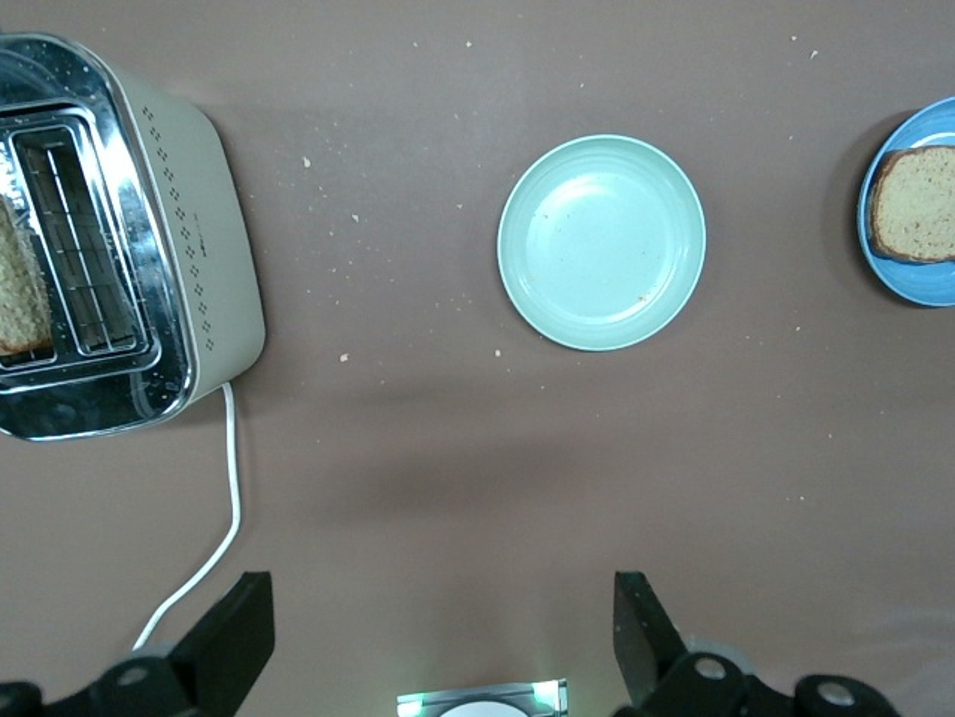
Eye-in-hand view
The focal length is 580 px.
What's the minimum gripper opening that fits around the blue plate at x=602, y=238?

approx. 19.7 cm

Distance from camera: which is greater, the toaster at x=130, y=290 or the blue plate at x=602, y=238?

the blue plate

